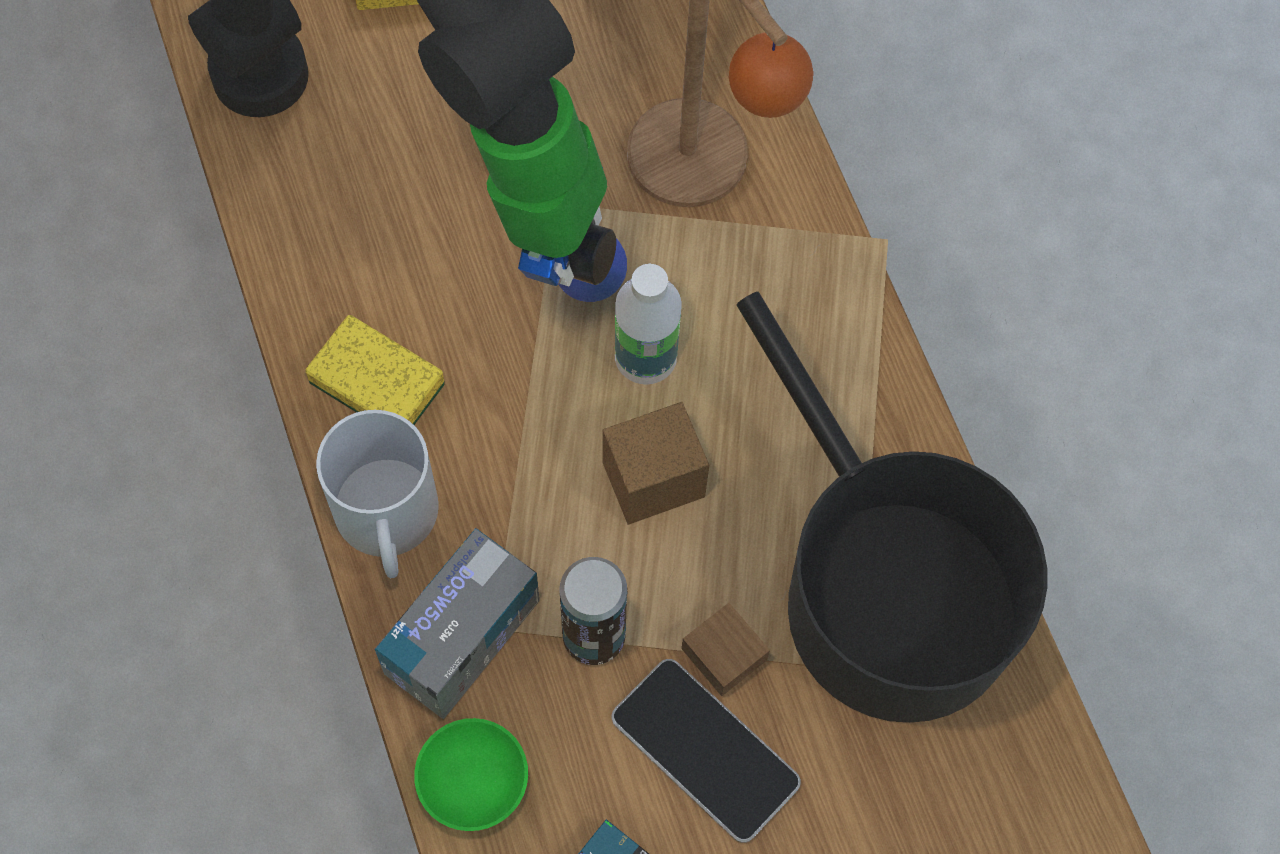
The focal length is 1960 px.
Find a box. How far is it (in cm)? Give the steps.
Location: (458, 623)
Edges: (404, 689), (512, 556)
Apparent size = sqrt((512 - 404)^2 + (689 - 556)^2) = 171 px
Physical size: about 13.8 cm
Distance = focal length * physical size / apparent size = 1960 * 13.8 / 171 = 158.2 cm
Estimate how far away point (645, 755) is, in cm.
161.5
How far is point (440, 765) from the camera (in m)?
1.603
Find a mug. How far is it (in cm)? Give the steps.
Location: (378, 478)
Edges: (354, 413), (405, 551)
Apparent size = sqrt((405 - 354)^2 + (551 - 413)^2) = 147 px
Physical size: about 12.8 cm
Distance = focal length * physical size / apparent size = 1960 * 12.8 / 147 = 170.7 cm
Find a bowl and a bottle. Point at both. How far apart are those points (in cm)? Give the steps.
Bowl: pixel (471, 774), depth: about 160.2 cm
Bottle: pixel (647, 326), depth: about 163.7 cm
Difference across the image: about 39.6 cm
Depth difference = 163.7 - 160.2 = 3.5 cm
Total distance = sqrt(difference across the image^2 + depth difference^2) = sqrt(39.6^2 + 3.5^2) = 39.8 cm
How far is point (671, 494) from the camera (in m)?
1.659
